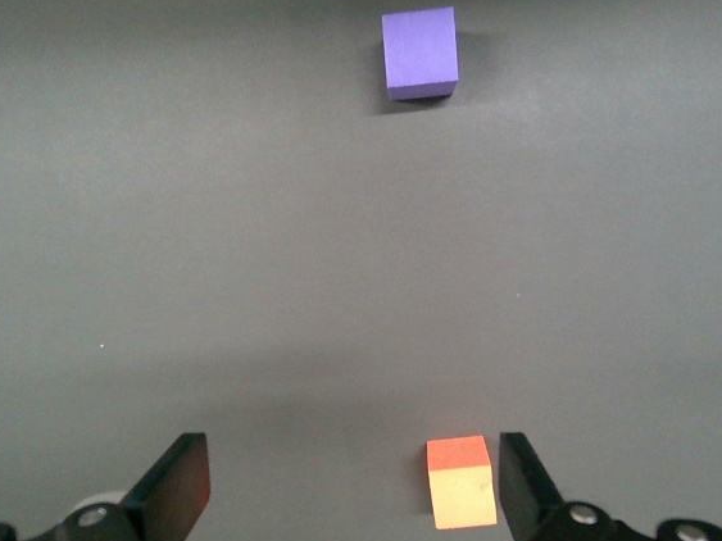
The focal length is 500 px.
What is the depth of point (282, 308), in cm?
52.1
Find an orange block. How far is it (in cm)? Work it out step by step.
Position in the image: (459, 471)
Edge pixels: (456, 439), (466, 525)
Size in pixels = √((466 − 456)² + (525 − 439)²) = 87 px
Actual size ≈ 8.2 cm
Depth = focal length × actual size ÷ size in pixels = 500 × 8.2 ÷ 87 = 47.1 cm
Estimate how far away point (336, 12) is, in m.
0.472
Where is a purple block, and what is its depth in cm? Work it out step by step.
Position in the image: (419, 36)
Edge pixels: (417, 12), (424, 96)
Size in pixels = √((424 − 417)² + (96 − 12)²) = 84 px
Actual size ≈ 6.9 cm
Depth = focal length × actual size ÷ size in pixels = 500 × 6.9 ÷ 84 = 41.1 cm
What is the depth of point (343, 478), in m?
0.546
